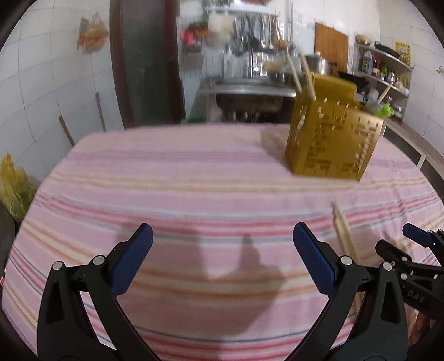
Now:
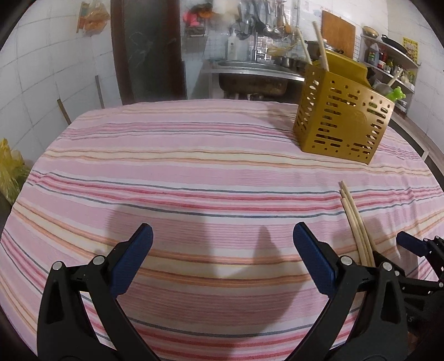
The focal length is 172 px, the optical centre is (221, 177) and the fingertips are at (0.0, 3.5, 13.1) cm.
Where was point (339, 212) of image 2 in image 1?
[327, 233]
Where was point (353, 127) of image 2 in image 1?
[341, 148]
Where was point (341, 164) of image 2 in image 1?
[330, 185]
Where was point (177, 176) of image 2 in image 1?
[176, 204]
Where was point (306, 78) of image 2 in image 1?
[296, 105]
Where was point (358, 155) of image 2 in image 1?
[348, 174]
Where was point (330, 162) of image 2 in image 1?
[319, 184]
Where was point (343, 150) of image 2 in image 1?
[332, 171]
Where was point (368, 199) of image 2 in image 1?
[356, 217]
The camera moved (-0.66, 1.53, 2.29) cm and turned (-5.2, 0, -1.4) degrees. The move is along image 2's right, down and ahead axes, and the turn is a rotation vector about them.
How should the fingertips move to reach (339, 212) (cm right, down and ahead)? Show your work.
In image 1: (327, 233)
Lens distortion: too large to triangulate
Depth by eye ≈ 15.7 cm
Right of the camera ≈ 13.3 cm
Down from the camera ≈ 4.0 cm
Offset = (right, down, depth) - fingertips = (13.3, 4.0, 15.7) - (0.0, 3.5, 13.1) = (13.3, 0.5, 2.6) cm
If I closed now, would that point be between the fingertips? no
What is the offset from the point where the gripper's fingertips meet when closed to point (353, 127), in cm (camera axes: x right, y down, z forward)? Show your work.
In image 1: (341, 148)
Lens distortion: too large to triangulate
Depth by eye ≈ 19.4 cm
Right of the camera ≈ 19.8 cm
Down from the camera ≈ -7.5 cm
Offset = (right, down, depth) - fingertips = (19.8, -7.5, 19.4) - (0.0, 3.5, 13.1) = (19.8, -11.0, 6.3) cm
If I closed now, would that point be between the fingertips? no
